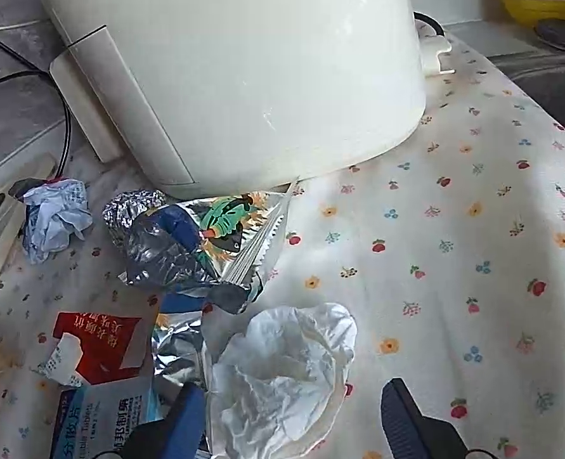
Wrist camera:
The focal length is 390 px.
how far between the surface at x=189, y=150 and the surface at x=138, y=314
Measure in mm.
approx. 94 millimeters
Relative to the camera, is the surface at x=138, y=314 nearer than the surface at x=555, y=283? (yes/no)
no
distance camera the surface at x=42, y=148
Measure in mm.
approx. 426 millimeters
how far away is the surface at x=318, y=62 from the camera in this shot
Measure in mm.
approx. 178 millimeters
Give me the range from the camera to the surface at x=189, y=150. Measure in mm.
approx. 210 millimeters
